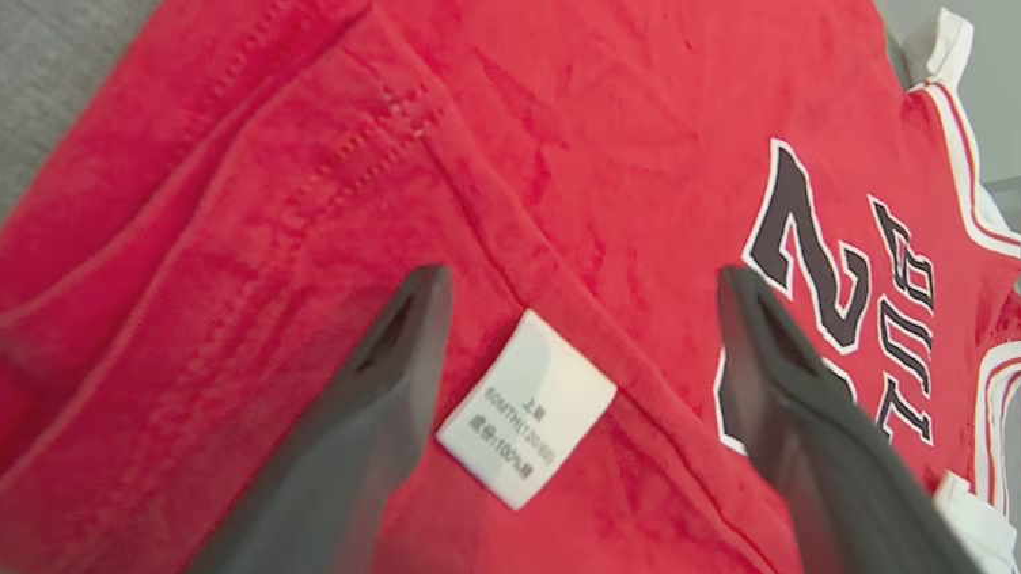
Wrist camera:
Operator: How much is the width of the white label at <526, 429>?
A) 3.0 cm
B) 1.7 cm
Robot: A) 3.0 cm
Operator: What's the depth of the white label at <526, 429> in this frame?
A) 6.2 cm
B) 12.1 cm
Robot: B) 12.1 cm
